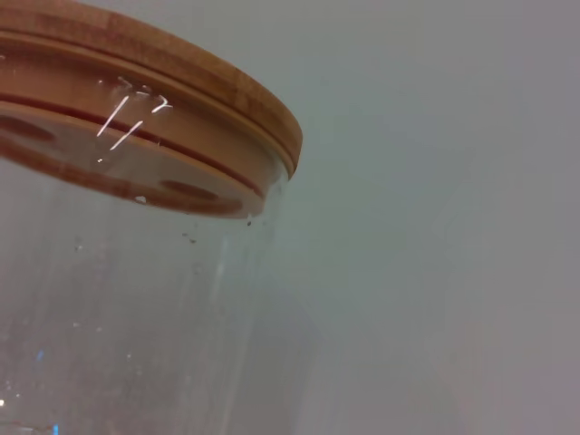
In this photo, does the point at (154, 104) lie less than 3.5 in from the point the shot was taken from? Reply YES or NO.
NO
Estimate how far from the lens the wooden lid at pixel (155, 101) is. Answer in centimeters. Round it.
17 cm
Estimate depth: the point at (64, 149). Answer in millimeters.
228 mm
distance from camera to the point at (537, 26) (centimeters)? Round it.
36 cm
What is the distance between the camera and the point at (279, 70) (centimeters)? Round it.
38 cm
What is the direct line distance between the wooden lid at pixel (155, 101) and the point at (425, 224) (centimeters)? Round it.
22 cm
